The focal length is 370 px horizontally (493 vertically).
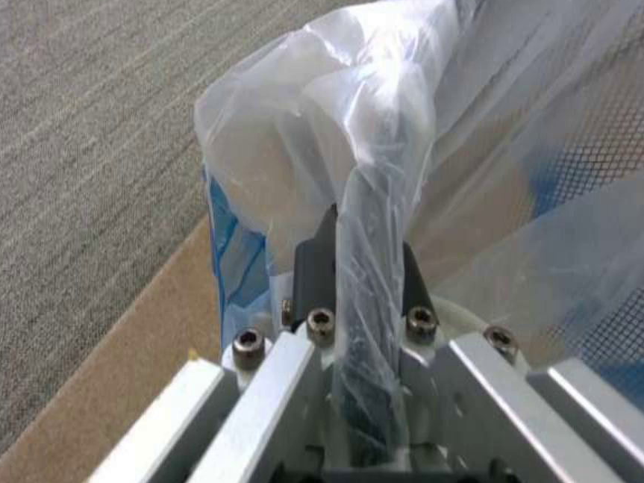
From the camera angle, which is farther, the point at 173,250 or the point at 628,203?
the point at 173,250

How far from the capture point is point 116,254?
0.487 metres

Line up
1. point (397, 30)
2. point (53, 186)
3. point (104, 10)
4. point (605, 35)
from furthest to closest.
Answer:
point (104, 10) → point (53, 186) → point (605, 35) → point (397, 30)

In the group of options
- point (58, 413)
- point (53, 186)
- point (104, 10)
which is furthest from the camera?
point (104, 10)

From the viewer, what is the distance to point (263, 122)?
165mm

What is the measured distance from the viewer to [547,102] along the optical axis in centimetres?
18.9

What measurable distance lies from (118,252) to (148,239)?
40 millimetres

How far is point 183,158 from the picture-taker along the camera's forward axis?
0.583 meters

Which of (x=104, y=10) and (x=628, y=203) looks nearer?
(x=628, y=203)

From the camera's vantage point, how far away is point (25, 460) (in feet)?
1.189

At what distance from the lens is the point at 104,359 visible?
42.4 centimetres

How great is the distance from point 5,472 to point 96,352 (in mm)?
113

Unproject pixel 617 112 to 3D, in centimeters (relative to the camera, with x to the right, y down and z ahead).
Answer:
(14.8, -4.8, 18.2)

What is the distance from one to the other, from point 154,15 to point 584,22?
2.513ft

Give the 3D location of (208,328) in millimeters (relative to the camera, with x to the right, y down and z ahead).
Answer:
(-149, 86, 475)

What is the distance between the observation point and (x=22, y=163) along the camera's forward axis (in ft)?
1.655

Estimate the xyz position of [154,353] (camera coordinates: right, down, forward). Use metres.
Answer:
(-0.207, 0.104, 0.442)

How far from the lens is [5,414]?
0.379 m

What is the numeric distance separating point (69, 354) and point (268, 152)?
0.393m

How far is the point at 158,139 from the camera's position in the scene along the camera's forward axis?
0.584 m

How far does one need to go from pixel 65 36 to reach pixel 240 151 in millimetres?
667

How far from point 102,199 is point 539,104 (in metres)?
0.540

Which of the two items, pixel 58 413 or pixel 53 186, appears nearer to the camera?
pixel 58 413
